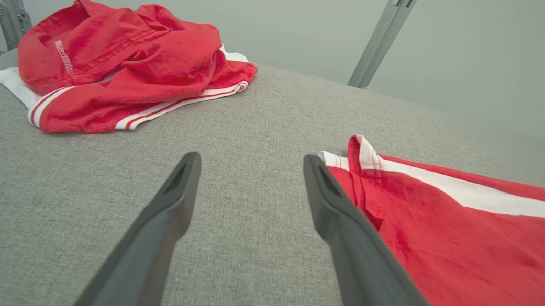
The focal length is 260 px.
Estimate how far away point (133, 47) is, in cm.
26.6
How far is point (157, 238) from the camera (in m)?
0.07
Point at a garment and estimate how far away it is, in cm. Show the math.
Pixel: (119, 64)
Edge pixels: (18, 65), (255, 67)
Apparent size = √((255 − 18)² + (67 − 65)²) = 237 px
Physical size ≈ 25.9 cm
Depth = focal length × physical size / apparent size = 260 × 25.9 / 237 = 28.4 cm
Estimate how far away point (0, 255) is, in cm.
14.3
